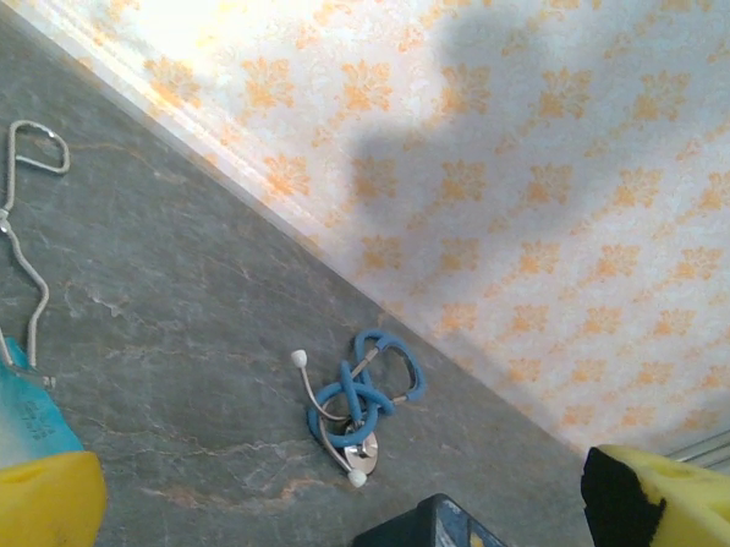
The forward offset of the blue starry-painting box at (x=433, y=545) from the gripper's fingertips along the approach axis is 4 inches.
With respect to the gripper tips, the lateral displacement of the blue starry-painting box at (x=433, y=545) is 2 inches to the right.
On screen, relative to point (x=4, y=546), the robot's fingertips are higher.
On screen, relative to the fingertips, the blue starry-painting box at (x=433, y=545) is lower.
